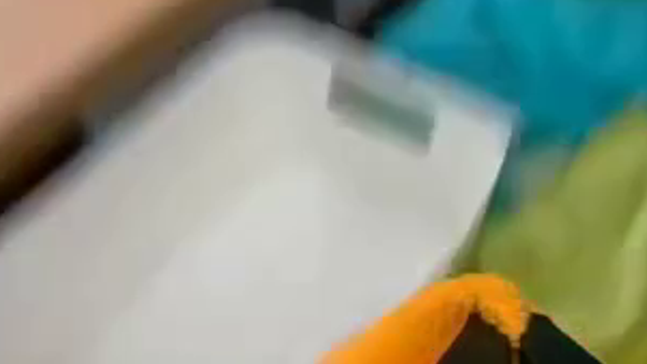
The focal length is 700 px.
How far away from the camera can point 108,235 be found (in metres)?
0.295

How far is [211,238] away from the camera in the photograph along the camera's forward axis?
35.6 centimetres

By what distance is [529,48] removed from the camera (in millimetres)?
441

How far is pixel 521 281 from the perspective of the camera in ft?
1.043

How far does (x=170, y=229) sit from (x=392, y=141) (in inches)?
4.25

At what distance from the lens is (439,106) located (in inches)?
11.97

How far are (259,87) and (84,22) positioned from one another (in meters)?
0.190

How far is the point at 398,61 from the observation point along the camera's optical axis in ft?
1.514

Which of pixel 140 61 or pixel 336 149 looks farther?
pixel 140 61

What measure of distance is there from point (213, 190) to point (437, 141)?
11.1 centimetres

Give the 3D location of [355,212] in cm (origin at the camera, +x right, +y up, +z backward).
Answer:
(1.7, -1.6, -35.8)

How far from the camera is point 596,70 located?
1.401 feet

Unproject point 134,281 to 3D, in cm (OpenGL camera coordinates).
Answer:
(-8.2, -4.4, -31.9)

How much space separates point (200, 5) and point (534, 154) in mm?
246

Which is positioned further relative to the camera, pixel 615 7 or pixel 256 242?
pixel 615 7

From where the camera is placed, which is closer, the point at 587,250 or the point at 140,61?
the point at 587,250

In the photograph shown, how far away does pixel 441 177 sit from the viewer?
31.1cm

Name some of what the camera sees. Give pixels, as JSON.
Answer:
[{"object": "orange towel", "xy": [413, 352]}]
